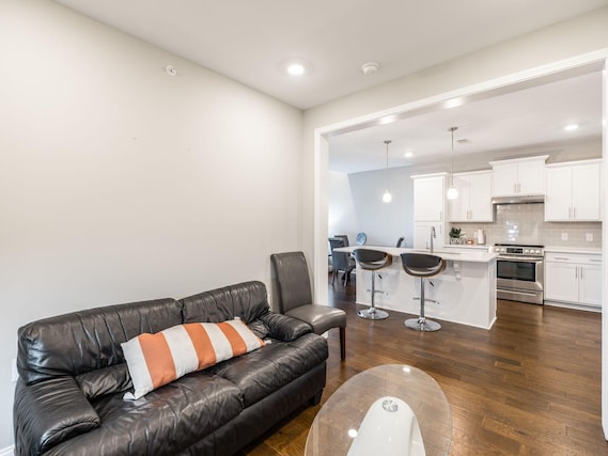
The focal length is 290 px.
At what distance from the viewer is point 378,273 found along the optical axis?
15.6 feet

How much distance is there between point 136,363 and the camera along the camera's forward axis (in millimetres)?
1723

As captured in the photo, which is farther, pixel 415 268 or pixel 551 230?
pixel 551 230

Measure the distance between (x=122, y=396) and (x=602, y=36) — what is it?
367 cm

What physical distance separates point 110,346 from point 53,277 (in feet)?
1.92

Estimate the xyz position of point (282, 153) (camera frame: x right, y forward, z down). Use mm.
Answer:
(-240, 3373, -868)

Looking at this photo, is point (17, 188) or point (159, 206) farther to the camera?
point (159, 206)

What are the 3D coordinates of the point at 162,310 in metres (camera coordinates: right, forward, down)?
(-1.01, 2.12, 0.59)

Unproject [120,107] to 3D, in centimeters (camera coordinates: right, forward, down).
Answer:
(-134, 217, -88)

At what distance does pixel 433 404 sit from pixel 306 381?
874mm

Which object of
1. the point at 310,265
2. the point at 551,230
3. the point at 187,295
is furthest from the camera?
the point at 551,230

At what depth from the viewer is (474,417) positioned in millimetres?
2110

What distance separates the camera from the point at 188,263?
2.55 m

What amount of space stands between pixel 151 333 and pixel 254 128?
2133mm

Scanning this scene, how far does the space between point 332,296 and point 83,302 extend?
4118mm

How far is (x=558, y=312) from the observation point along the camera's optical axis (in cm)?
444

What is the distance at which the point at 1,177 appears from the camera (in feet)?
5.74

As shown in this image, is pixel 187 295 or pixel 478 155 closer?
pixel 187 295

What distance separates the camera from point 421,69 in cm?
258

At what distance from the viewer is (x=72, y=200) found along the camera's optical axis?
1980mm

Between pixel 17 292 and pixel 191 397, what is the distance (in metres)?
1.25

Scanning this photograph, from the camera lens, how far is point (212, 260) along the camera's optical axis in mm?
2723

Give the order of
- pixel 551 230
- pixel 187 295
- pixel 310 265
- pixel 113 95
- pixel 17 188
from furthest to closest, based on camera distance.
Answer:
pixel 551 230 > pixel 310 265 > pixel 187 295 > pixel 113 95 > pixel 17 188
